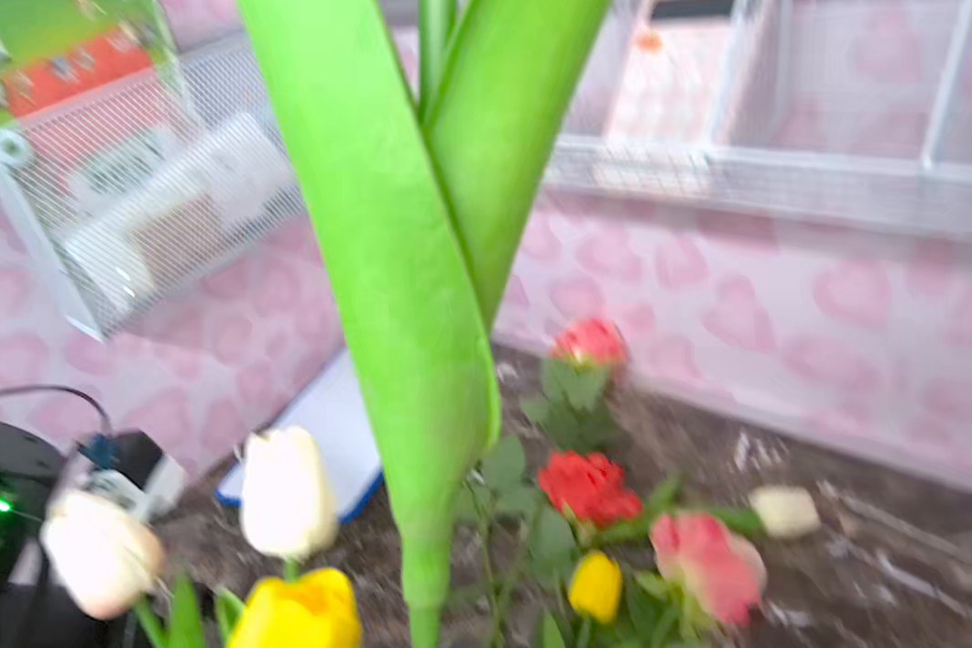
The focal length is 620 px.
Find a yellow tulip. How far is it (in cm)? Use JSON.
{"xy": [298, 631], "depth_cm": 15.4}
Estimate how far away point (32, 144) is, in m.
0.46
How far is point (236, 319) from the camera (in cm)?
76.4
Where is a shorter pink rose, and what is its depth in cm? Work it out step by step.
Pixel: (706, 559)
Opposite edges: (686, 591), (730, 533)
Size in pixels = √((730 - 686)² + (591 - 533)²) = 73 px
Real size ≈ 5.1 cm
Distance = focal length · real size / size in pixels = 620 · 5.1 / 73 = 43.3 cm
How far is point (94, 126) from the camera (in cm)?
53.1
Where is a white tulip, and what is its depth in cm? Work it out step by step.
Pixel: (285, 490)
Opposite edges: (242, 493), (332, 493)
Size in pixels = 332 - 242 = 90 px
Real size ≈ 3.4 cm
Distance = focal length · real size / size in pixels = 620 · 3.4 / 90 = 23.4 cm
